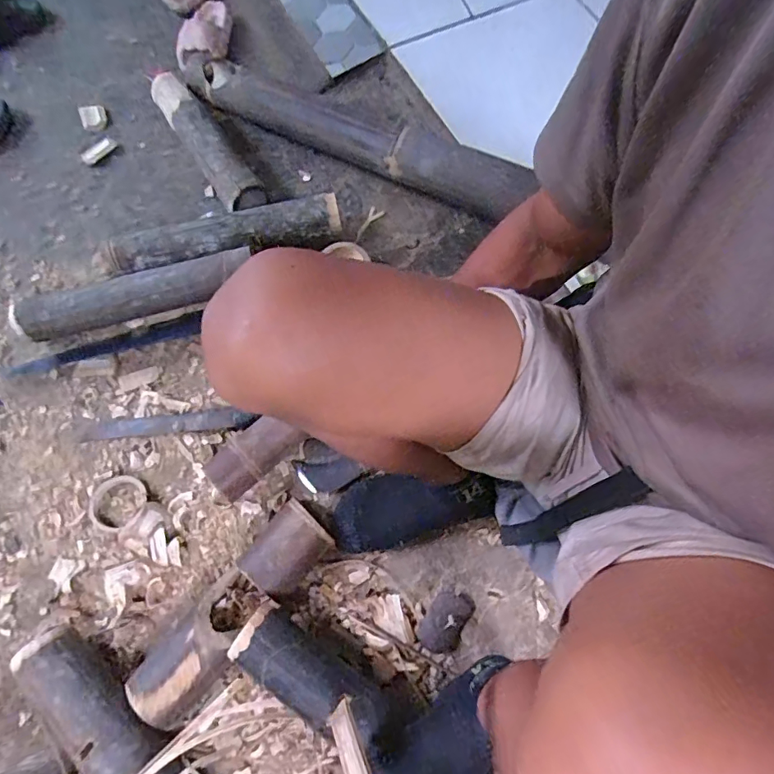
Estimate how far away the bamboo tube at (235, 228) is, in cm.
76.3
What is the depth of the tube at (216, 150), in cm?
82.5
